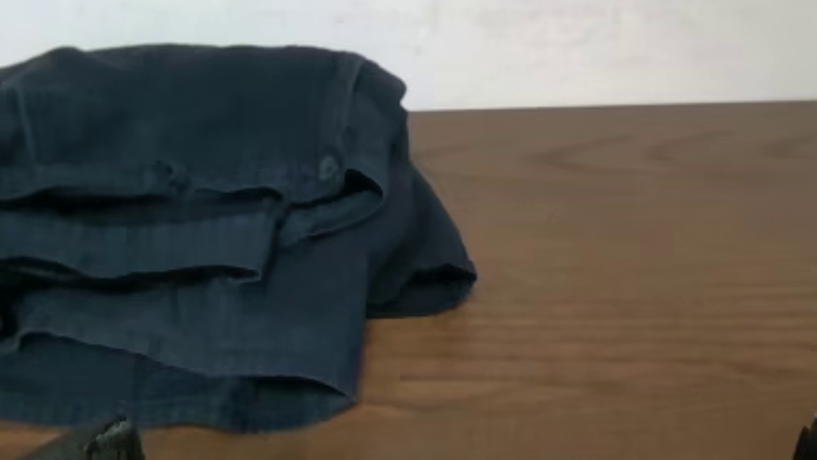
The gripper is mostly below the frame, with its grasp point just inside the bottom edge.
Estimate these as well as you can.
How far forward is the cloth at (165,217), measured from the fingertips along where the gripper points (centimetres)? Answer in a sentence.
The gripper's remaining advance to be level with the cloth at (165,217) is 25.2 cm.

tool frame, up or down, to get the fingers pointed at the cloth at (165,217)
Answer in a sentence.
In the tool frame, the vertical direction toward the cloth at (165,217) is down.

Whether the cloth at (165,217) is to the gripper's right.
No.

